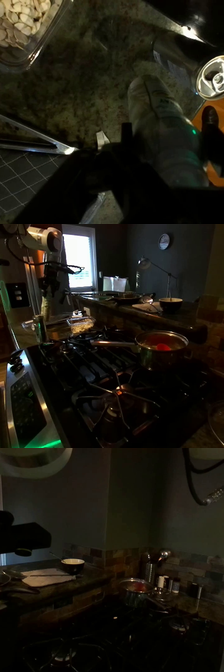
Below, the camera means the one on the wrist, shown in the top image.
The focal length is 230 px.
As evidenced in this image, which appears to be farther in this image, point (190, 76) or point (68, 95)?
point (68, 95)

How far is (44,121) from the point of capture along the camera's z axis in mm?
410

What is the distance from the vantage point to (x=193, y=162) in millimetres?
129

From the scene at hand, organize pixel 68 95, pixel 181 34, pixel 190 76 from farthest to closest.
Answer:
pixel 68 95 > pixel 181 34 > pixel 190 76

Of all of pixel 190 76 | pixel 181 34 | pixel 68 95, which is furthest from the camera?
pixel 68 95

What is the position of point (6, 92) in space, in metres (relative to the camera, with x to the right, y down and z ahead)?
(-0.168, -0.032, 0.377)

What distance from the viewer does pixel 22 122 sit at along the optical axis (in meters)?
0.396

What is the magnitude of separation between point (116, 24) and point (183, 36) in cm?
10.4

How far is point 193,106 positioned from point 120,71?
0.568 feet

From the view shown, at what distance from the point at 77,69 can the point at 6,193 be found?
0.864 feet

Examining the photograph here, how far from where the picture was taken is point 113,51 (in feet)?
1.240

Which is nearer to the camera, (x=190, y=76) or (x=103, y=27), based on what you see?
(x=190, y=76)

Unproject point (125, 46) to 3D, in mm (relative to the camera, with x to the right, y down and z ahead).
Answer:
(23, -108, 378)

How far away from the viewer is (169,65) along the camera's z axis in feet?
1.070

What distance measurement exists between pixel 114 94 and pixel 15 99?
0.542 feet

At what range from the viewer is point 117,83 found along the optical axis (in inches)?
15.92

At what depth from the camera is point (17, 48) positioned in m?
0.325

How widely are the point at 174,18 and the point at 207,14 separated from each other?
0.058 meters

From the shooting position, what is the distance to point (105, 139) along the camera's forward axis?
1.459ft

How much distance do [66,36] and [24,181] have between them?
268mm

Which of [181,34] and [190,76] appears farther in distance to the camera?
[181,34]

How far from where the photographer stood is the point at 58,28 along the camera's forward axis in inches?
13.65

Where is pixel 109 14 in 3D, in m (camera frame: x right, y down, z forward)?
(-0.003, -0.150, 0.352)
